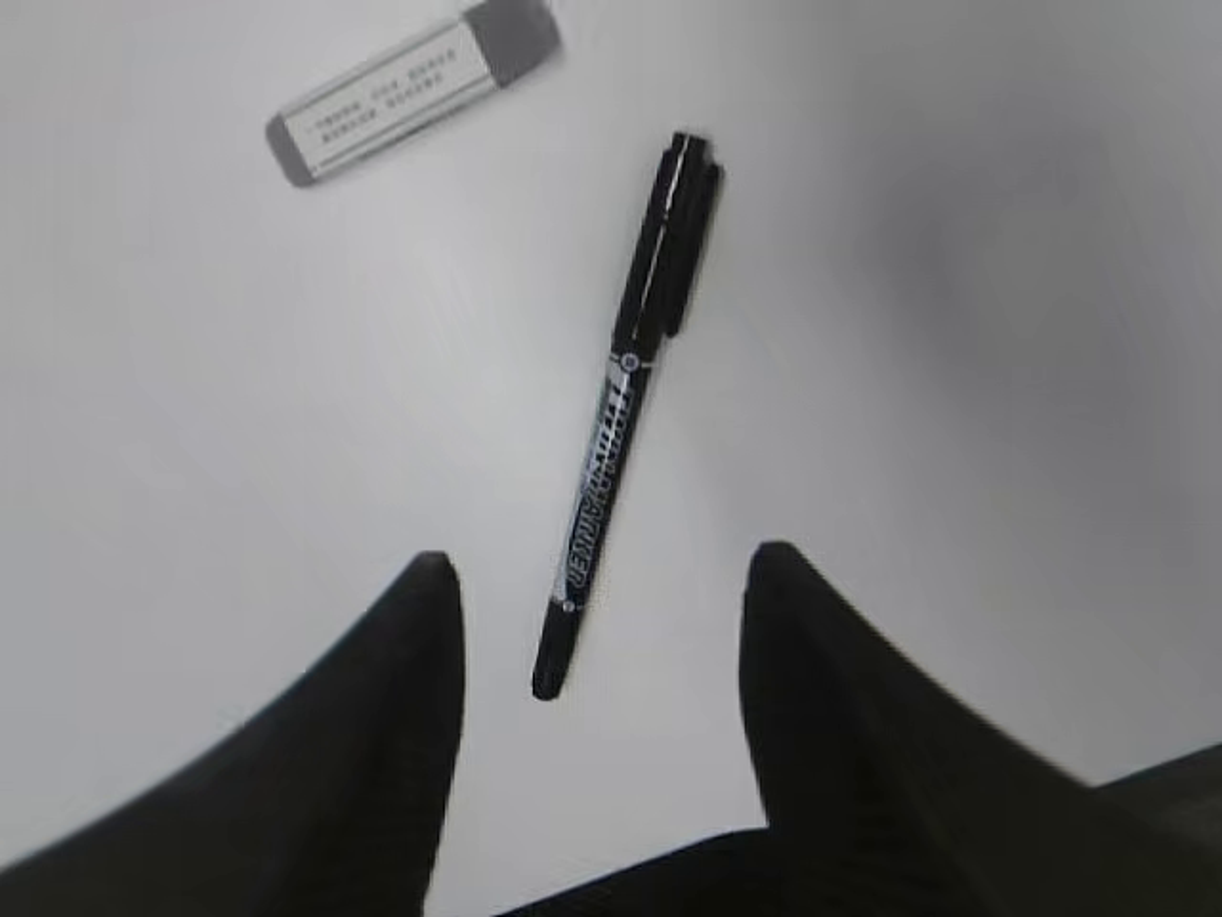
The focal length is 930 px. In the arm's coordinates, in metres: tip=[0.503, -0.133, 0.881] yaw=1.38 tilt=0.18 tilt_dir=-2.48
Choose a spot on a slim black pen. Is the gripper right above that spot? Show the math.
Slim black pen: at (615, 409)
Where the gripper would land: (655, 397)
Offset right in the image ≈ -0.008 m
Offset up in the image ≈ 0.000 m
Image right, in the arm's axes = (cos(yaw), sin(yaw)) = (cos(1.38), sin(1.38)) = (0.190, 0.982)
Image up, in the arm's axes = (-sin(yaw), cos(yaw)) = (-0.982, 0.190)
Move = offset right × image right + offset up × image up = -0.008 × (0.190, 0.982) + 0.000 × (-0.982, 0.190) = (-0.002, -0.008) m
Target = tip + move = (0.503, -0.133) + (-0.002, -0.008) = (0.501, -0.141) m
Length of the move = √((-0.002)² + (-0.008)²) = 0.008 m
Lined up (within 0.02 m)? 0.008 < 0.02, so yes
